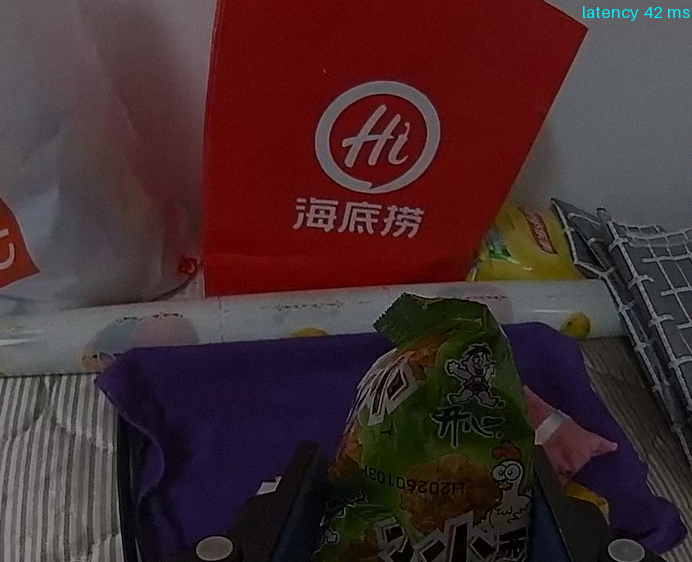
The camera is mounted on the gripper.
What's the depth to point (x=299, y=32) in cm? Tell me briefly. It's 26.0 cm away.
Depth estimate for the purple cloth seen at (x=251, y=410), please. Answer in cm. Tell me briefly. It's roughly 31.8 cm from the lens.
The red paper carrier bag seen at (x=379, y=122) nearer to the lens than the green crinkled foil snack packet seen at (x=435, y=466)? No
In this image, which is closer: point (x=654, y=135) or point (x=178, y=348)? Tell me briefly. It looks like point (x=178, y=348) is nearer.
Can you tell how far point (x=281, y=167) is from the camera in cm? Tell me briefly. Roughly 32.4 cm from the viewpoint.
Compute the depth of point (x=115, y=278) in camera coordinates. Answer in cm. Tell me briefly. Depth: 32.3 cm.
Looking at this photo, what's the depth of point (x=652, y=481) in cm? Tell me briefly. About 32.4 cm from the camera.
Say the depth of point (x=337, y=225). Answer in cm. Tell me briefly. Around 36.4 cm.
